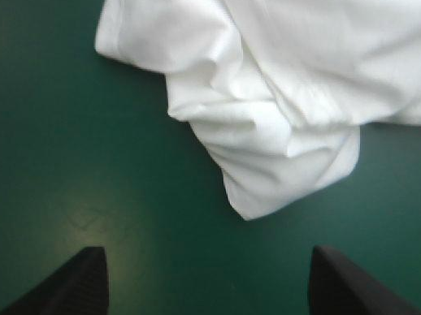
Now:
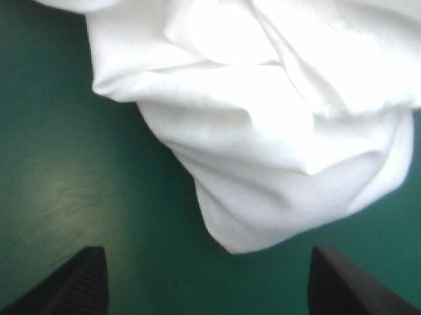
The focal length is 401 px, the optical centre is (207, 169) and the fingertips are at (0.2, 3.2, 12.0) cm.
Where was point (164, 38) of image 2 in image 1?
[210, 86]
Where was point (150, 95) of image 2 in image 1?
[200, 115]
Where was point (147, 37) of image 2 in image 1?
[200, 86]
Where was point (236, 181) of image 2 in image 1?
[248, 168]
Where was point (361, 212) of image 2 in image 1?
[325, 189]
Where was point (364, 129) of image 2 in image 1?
[322, 136]
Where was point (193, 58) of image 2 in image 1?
[225, 97]
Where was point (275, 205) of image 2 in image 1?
[272, 182]
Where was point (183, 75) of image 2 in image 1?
[219, 106]
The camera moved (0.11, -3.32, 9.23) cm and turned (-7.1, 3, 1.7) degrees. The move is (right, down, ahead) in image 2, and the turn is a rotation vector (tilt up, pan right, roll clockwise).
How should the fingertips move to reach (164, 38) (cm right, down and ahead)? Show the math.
Same point in image 1: (210, 86)
Lens distortion: small
Without the rotation = (210, 86) rotated by (7.1, -3, -1.7) degrees = (185, 33)
Disparity in x = 185 − 164 = 21 px
Pixels from centre = 185 − 207 = -22 px
Depth = (focal length × move right − pixels from centre × move ahead) ÷ disparity = (401 × 0.11 − (-22) × 9.23) ÷ 21 = (44.11 − (-203.06)) ÷ 21 = 247.17 ÷ 21 = 11.8 cm
Right of the camera = (x − centre x) × depth ÷ focal length = (164 − 207) × 11.8 ÷ 401 = -1.3 cm
Down from the camera = (y − centre y) × depth ÷ focal length = (38 − 169) × 11.8 ÷ 401 = -3.9 cm
From the fingertips = (right, down, depth) − fingertips = (-1.3, -3.9, 11.8) − (0.2, 3.2, 12.0) = (-1.5, -7.1, -0.2) cm
Between the fingers? no
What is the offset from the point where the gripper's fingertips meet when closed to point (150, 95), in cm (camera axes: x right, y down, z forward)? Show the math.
Same point in image 1: (200, 115)
Lens distortion: small
Without the rotation = (200, 115) rotated by (7.1, -3, -1.7) degrees = (176, 64)
Disparity in y = 64 − 95 = -31 px
Pixels from centre = 64 − 169 = -105 px
Depth = (focal length × move down − pixels from centre × move ahead) ÷ disparity = (401 × (-3.32) − (-105) × 9.23) ÷ (-31) = (-1331.32 − (-969.15)) ÷ (-31) = -362.17 ÷ (-31) = 11.7 cm
Right of the camera = (x − centre x) × depth ÷ focal length = (150 − 207) × 11.7 ÷ 401 = -1.7 cm
Down from the camera = (y − centre y) × depth ÷ focal length = (95 − 169) × 11.7 ÷ 401 = -2.2 cm
From the fingertips = (right, down, depth) − fingertips = (-1.7, -2.2, 11.7) − (0.2, 3.2, 12.0) = (-1.9, -5.4, -0.3) cm
Between the fingers? no
